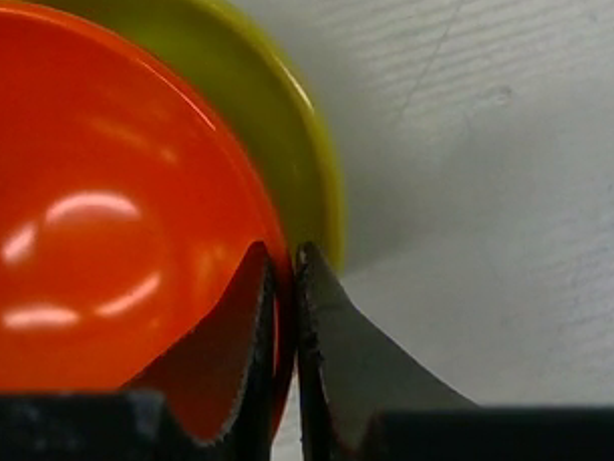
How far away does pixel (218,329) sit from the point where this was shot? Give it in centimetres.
Approximately 10.4 cm.
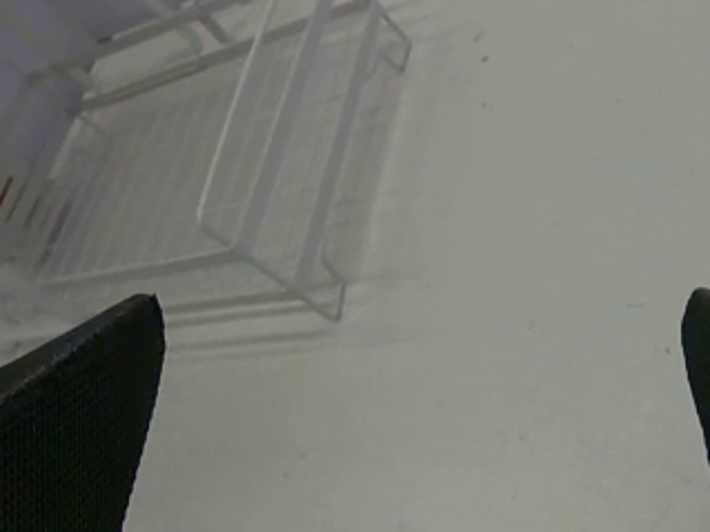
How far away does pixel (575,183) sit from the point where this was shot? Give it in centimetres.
Approximately 53.6 cm.
